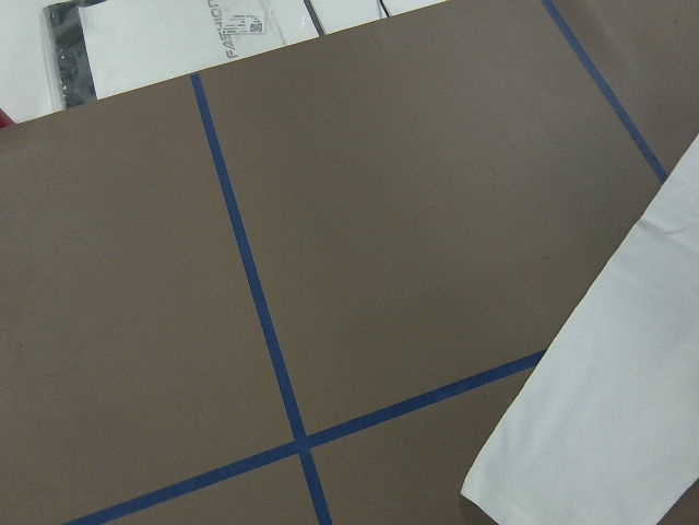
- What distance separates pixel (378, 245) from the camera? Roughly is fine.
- ~47 centimeters.
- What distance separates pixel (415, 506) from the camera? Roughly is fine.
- ~39 centimeters.
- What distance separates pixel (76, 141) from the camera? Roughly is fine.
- ~52 centimeters.
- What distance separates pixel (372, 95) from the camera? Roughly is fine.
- ~53 centimeters.
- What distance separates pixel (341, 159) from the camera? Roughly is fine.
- ~50 centimeters.
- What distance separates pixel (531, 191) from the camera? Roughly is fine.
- ~49 centimeters.
